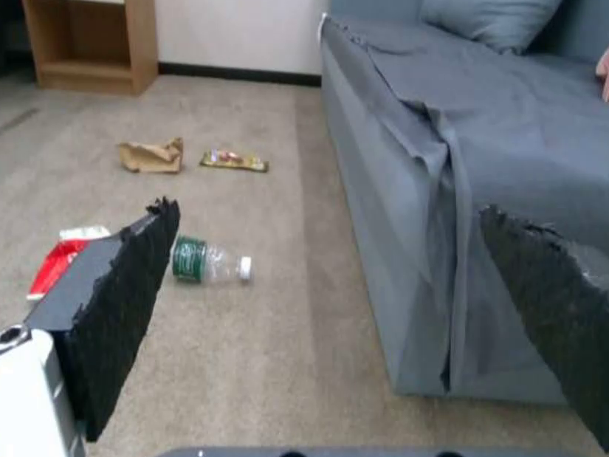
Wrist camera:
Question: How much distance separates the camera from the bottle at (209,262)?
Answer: 69.3 centimetres.

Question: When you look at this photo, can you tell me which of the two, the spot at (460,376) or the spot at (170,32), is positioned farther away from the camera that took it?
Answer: The spot at (170,32).

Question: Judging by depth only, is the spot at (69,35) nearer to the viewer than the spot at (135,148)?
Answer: No.

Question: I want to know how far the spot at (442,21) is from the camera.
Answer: 132.4 centimetres.

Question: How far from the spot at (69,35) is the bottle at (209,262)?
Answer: 149.0 centimetres.

